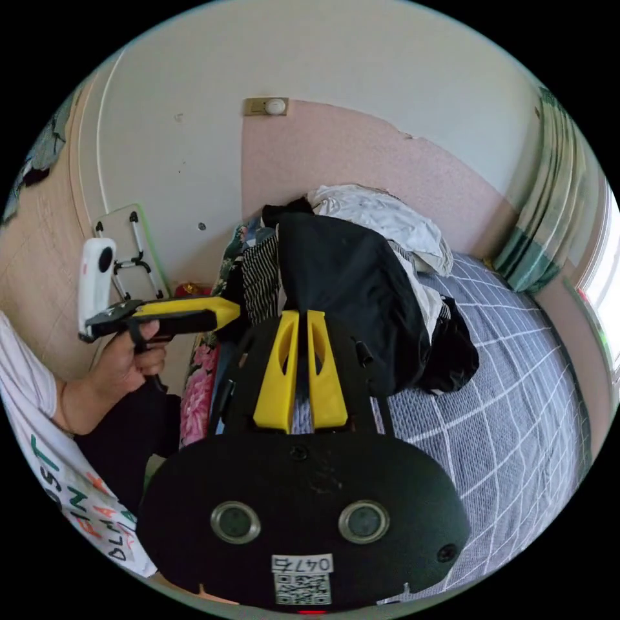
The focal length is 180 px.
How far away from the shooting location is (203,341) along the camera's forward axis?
14.76 inches

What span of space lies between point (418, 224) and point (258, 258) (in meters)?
0.628

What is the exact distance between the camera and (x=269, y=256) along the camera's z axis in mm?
321

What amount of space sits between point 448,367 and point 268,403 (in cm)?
43.6

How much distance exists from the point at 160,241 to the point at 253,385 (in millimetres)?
1281

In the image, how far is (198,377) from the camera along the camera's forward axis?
31.9 cm

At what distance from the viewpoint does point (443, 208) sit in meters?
0.815

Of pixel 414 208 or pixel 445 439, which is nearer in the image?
pixel 445 439

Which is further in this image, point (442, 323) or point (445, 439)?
point (442, 323)

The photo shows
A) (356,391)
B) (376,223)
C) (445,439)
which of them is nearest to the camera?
(356,391)

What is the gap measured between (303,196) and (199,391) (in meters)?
0.880

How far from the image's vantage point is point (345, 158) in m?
0.649

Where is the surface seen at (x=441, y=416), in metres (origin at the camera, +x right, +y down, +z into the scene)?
(0.292, 0.228, 0.308)

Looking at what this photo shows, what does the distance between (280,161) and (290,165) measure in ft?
0.158

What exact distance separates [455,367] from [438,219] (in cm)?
99.6

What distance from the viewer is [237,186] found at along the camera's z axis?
0.711 m

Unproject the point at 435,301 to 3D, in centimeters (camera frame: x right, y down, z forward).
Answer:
(28.6, -2.9, 36.2)

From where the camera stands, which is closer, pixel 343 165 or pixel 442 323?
pixel 442 323

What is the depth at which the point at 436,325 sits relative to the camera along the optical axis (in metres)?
0.380

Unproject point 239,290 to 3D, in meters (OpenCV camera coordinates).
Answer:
(-0.134, -0.044, 0.320)

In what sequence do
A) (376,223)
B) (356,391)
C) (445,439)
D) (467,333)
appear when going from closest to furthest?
1. (356,391)
2. (445,439)
3. (467,333)
4. (376,223)

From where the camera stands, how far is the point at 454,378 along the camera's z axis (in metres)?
0.324

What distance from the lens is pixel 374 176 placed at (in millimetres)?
712
